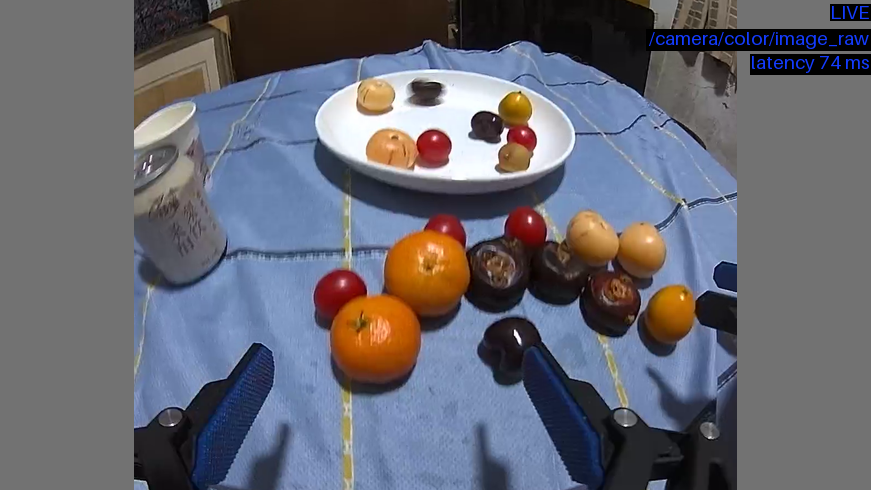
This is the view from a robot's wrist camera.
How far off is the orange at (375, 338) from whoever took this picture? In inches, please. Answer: ~5.8 in
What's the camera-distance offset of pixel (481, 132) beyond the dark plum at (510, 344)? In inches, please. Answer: ~6.1 in
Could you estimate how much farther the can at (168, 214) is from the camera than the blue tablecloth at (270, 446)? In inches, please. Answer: ~1.0 in
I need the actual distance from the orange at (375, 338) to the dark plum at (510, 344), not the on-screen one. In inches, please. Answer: ~2.7 in
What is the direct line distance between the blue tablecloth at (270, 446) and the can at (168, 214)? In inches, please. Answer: ~5.9 in
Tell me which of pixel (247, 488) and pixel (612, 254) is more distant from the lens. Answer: pixel (612, 254)
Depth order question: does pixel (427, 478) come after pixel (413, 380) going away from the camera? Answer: no
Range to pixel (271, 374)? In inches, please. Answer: ~4.1 in
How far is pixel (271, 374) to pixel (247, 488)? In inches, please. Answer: ~3.3 in
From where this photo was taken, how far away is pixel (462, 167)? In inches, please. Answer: ~11.5 in
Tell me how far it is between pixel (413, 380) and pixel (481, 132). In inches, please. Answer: ~9.5 in
